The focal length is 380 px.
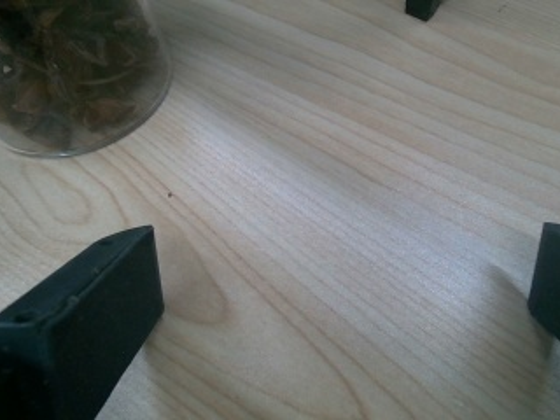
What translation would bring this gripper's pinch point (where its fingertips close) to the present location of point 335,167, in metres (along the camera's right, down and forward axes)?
(0.000, -0.019, 0.002)

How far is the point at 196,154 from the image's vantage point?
11.9cm

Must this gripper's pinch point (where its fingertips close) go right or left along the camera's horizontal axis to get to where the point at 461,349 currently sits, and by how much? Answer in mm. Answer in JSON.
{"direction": "right", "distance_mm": 26}

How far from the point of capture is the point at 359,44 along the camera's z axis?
136 mm

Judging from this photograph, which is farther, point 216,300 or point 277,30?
point 277,30

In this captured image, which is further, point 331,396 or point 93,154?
point 93,154

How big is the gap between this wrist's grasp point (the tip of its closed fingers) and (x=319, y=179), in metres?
0.016

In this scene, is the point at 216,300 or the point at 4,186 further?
the point at 4,186

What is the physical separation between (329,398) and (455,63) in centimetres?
11.5

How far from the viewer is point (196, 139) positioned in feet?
0.398

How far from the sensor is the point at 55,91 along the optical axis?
106 mm

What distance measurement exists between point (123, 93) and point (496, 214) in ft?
0.375

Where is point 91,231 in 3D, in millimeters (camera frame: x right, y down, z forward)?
(-52, 6, 109)

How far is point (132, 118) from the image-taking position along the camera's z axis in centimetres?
12.2

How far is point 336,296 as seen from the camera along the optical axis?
96 mm

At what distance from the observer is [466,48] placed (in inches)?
5.20

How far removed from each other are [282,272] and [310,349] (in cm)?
2.0

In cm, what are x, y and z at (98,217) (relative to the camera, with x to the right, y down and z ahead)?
(-5.1, 0.2, 11.1)

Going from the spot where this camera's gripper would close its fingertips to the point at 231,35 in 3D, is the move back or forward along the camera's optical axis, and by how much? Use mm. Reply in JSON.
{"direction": "forward", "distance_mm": 31}

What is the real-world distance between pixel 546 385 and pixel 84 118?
13.9 centimetres

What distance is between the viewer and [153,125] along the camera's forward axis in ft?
0.410

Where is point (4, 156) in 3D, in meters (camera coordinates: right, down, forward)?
(-0.085, -0.017, 0.123)

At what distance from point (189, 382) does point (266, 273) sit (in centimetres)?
3.1

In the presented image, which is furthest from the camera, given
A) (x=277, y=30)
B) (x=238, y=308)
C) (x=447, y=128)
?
(x=277, y=30)

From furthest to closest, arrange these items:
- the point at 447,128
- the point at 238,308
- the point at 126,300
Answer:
the point at 447,128 > the point at 238,308 > the point at 126,300

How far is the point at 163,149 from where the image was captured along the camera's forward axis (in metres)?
0.120

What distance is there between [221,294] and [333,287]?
0.029 meters
